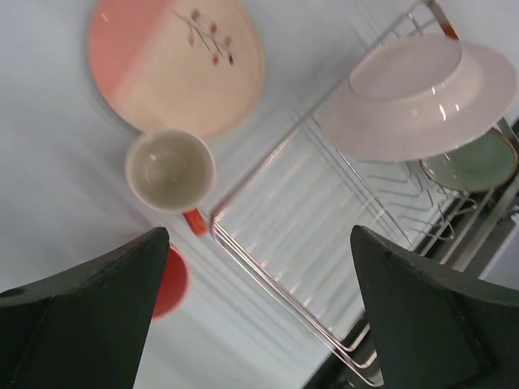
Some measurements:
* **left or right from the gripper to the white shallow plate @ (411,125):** right
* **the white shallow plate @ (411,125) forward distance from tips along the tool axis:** 0.169 m
